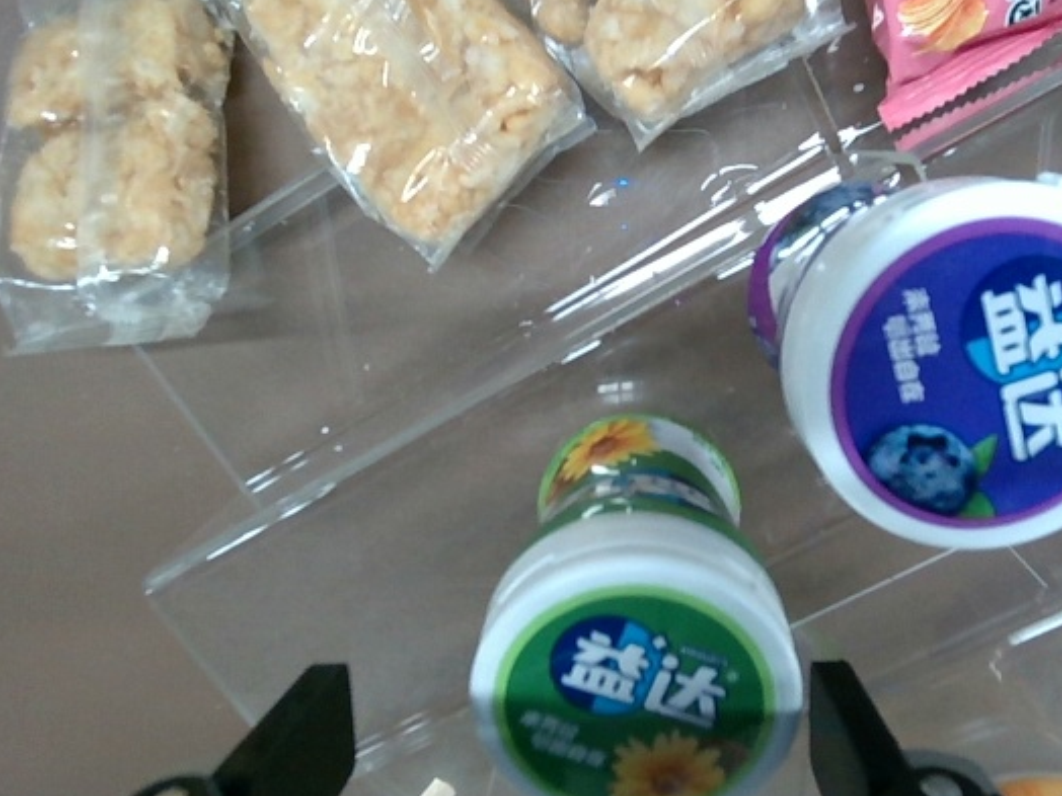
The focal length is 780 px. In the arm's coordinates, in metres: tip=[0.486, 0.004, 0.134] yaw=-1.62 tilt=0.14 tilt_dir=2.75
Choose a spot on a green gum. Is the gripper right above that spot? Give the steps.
Green gum: at (637, 669)
Where the gripper would land: (588, 670)
Gap right in the picture: about 0.011 m
Gap up in the picture: about 0.019 m
Picture right, in the arm's axes = (cos(yaw), sin(yaw)) = (cos(-1.62), sin(-1.62)) = (-0.049, -0.999)
Picture up, in the arm's axes = (-sin(yaw), cos(yaw)) = (0.999, -0.049)
Move = gap right * picture right + gap up * picture up = 0.011 * (-0.049, -0.999) + 0.019 * (0.999, -0.049) = (0.018, -0.012) m
New position = tip + move = (0.486, 0.004) + (0.018, -0.012) = (0.504, -0.008) m
Distance to move = sqrt(0.018^2 + (-0.012)^2) = 0.022 m
Lined up (within 0.02 m)? 0.022 >= 0.02, so no
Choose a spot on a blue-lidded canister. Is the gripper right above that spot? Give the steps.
Blue-lidded canister: at (973, 363)
Where the gripper would land: (588, 670)
Gap right in the picture: about 0.060 m
Gap up in the picture: about 0.068 m
Picture right, in the arm's axes = (cos(yaw), sin(yaw)) = (cos(-1.62), sin(-1.62)) = (-0.049, -0.999)
Picture up, in the arm's axes = (-sin(yaw), cos(yaw)) = (0.999, -0.049)
Move = gap right * picture right + gap up * picture up = 0.060 * (-0.049, -0.999) + 0.068 * (0.999, -0.049) = (0.065, -0.063) m
New position = tip + move = (0.486, 0.004) + (0.065, -0.063) = (0.551, -0.059) m
Distance to move = sqrt(0.065^2 + (-0.063)^2) = 0.091 m
Lined up (within 0.02 m)? 0.091 >= 0.02, so no
